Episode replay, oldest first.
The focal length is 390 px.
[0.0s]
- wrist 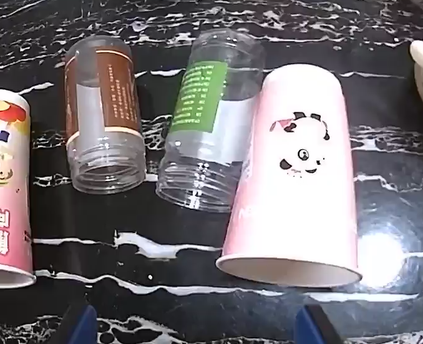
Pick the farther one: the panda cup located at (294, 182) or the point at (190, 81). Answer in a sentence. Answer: The point at (190, 81) is farther.
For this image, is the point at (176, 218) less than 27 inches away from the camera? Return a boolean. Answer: True
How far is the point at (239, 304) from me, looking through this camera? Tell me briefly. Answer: About 10.6 inches from the camera.
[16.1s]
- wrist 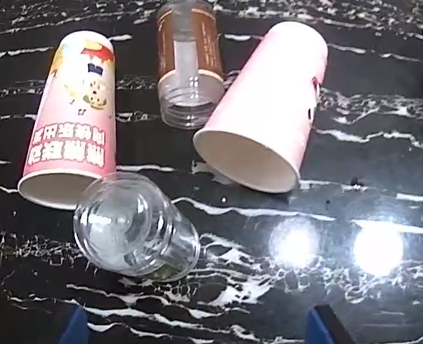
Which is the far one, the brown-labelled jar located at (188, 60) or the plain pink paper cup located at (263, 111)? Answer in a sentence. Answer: It would be the brown-labelled jar.
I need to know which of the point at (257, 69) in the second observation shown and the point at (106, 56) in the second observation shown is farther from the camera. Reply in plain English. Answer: The point at (106, 56) in the second observation shown, by depth.
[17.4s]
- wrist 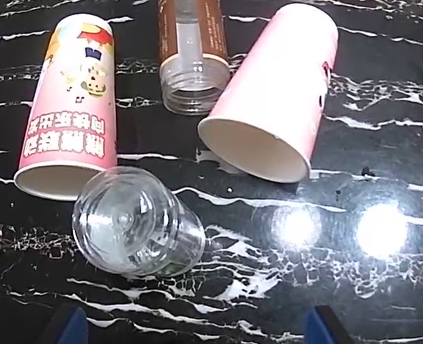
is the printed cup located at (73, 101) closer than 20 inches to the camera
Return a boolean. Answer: True
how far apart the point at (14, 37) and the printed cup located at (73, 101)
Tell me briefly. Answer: Estimated: 8.8 inches.
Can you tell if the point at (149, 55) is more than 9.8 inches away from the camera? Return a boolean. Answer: True
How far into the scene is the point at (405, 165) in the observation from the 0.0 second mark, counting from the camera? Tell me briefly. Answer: Depth: 11.1 inches.
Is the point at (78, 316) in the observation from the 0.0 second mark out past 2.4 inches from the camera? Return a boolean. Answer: True
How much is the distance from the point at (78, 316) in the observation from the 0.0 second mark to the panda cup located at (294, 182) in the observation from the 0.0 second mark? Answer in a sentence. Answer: I get 5.7 inches.
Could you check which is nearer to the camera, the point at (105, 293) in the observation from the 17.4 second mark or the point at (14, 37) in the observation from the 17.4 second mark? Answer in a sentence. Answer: I'd say the point at (105, 293) in the observation from the 17.4 second mark.
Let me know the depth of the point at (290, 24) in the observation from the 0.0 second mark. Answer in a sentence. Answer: I'd say 13.5 inches.
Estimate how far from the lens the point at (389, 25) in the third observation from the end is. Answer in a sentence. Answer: It's roughly 12.9 inches from the lens.
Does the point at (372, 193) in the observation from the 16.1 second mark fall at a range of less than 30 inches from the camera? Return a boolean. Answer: True
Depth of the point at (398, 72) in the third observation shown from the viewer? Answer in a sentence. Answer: It's 13.5 inches away.
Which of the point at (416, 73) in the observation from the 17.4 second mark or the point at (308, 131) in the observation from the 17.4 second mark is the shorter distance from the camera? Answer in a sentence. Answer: The point at (308, 131) in the observation from the 17.4 second mark is closer to the camera.
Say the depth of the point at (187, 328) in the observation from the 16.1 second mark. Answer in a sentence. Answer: The camera is 12.3 inches from the point at (187, 328) in the observation from the 16.1 second mark.
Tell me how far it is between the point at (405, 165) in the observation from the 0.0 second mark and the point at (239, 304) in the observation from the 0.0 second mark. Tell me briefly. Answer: roughly 6.8 inches
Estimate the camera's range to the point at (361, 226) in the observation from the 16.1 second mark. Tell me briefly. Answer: Around 12.7 inches.
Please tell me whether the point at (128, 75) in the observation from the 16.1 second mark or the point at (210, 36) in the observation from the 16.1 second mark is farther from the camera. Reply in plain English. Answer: Looks like the point at (128, 75) in the observation from the 16.1 second mark.
